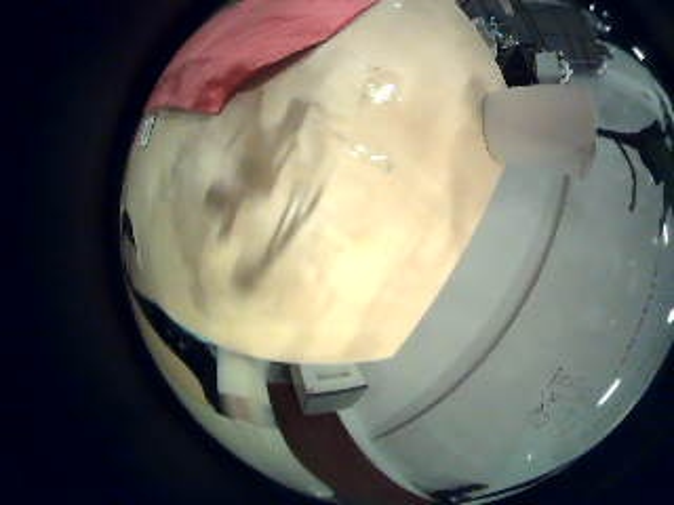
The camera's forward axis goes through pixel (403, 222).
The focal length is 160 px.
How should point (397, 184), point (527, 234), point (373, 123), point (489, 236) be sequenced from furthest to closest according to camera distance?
point (489, 236) → point (527, 234) → point (397, 184) → point (373, 123)

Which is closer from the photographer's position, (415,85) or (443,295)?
(415,85)

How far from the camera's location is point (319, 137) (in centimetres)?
13.0

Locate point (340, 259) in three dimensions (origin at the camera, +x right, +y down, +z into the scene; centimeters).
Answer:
(-7.9, 4.6, 18.2)

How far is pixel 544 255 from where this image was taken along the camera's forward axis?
52.8cm

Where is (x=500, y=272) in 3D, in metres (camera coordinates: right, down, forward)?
(0.432, 0.227, 0.629)

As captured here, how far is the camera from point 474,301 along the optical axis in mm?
645

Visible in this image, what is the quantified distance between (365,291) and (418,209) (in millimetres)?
144

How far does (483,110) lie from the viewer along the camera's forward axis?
251mm

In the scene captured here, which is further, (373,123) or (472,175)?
(472,175)

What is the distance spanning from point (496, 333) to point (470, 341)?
0.398 ft

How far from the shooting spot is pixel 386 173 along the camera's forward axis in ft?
0.605

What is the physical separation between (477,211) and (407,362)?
893mm

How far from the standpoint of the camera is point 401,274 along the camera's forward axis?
251 mm

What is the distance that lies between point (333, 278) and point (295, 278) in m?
0.047

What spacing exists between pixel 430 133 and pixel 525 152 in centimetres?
18.4

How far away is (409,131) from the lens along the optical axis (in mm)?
184

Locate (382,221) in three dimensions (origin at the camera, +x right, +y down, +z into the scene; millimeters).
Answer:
(-29, -1, 201)

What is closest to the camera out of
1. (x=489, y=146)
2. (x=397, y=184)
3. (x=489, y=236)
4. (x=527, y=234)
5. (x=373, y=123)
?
(x=373, y=123)

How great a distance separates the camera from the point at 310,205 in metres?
0.145

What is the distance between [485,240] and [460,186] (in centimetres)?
57.4

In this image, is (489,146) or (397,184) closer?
(397,184)

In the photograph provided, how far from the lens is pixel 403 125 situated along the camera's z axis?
0.176 metres
